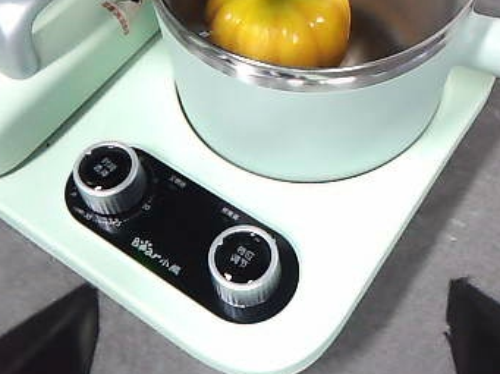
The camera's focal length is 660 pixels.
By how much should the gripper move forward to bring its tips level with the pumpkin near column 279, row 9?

0.243 m along the approach axis.

